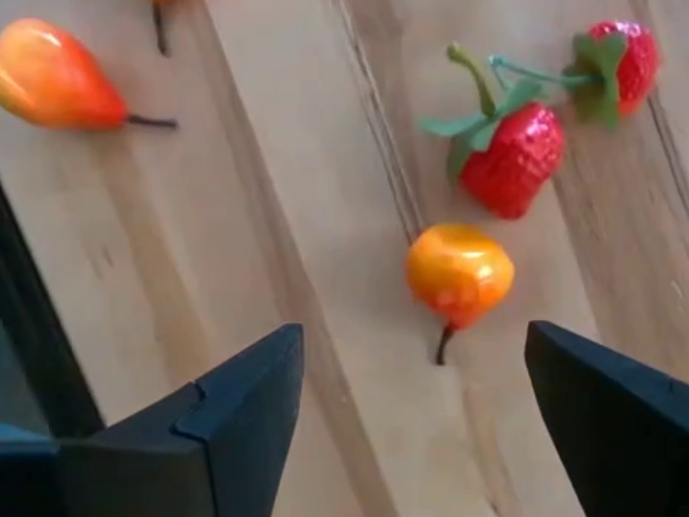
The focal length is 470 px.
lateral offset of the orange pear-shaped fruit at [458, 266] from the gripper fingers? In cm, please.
1.1 cm to the right.
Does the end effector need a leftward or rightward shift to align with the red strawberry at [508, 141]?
Right.
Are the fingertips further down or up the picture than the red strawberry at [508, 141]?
Down.
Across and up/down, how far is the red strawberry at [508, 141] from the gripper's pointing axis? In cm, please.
2.4 cm to the right, 4.2 cm up.
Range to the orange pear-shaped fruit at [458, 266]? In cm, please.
12.7 cm.
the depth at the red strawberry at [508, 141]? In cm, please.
12.2 cm.
